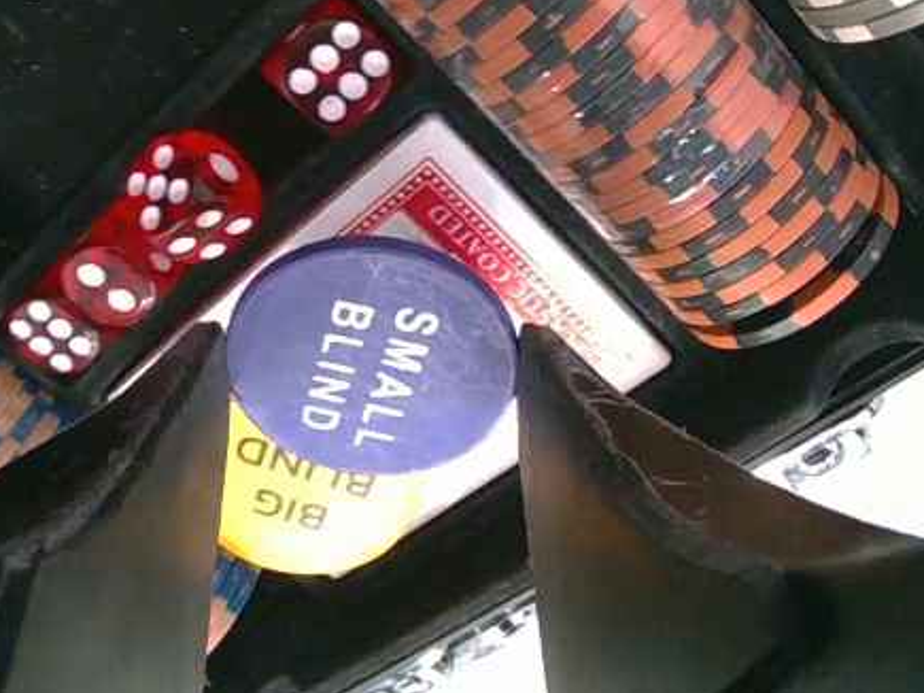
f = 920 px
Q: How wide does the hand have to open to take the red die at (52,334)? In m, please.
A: 0.017
